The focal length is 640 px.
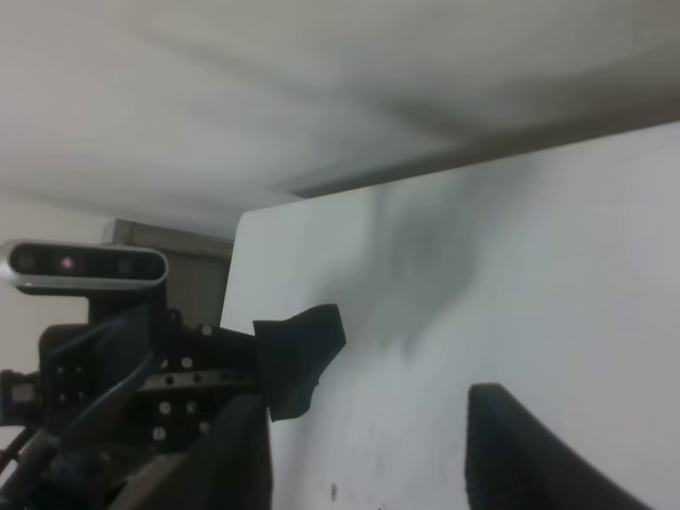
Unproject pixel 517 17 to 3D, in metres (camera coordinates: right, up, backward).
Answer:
(0.074, 0.100, -0.267)

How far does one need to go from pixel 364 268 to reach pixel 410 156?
0.302ft

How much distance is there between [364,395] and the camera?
412mm

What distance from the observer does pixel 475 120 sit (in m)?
0.383

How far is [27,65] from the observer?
417mm

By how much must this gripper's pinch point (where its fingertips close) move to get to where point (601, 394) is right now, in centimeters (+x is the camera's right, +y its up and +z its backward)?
(9.3, -1.9, -11.9)

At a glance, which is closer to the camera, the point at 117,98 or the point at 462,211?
the point at 462,211

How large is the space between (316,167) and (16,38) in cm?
24.2

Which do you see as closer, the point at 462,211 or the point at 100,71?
the point at 462,211

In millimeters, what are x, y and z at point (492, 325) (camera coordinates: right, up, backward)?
(74, -32, -305)

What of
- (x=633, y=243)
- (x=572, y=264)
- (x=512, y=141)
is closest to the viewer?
(x=633, y=243)

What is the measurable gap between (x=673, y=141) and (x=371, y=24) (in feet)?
0.452

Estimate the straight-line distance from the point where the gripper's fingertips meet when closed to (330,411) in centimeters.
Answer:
34.5

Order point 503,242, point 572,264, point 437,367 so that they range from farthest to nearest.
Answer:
point 437,367
point 503,242
point 572,264

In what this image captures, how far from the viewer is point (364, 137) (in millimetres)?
451

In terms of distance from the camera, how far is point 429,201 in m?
0.381

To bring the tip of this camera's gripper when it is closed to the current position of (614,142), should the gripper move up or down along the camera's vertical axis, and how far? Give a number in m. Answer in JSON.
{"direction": "up", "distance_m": 0.076}

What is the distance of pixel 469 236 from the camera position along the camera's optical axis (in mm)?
337

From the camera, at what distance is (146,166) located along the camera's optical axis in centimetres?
63.5

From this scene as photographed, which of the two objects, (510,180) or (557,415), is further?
(510,180)

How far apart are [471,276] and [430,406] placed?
0.073m

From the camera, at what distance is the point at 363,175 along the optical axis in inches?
21.35

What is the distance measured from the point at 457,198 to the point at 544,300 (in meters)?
0.097

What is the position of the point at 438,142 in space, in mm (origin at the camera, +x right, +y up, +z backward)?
(67, 78, -430)

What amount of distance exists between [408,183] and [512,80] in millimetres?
103

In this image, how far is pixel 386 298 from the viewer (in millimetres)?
408

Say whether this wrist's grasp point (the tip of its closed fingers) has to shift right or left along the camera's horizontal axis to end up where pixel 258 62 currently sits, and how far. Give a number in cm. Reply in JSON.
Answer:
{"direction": "left", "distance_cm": 4.8}
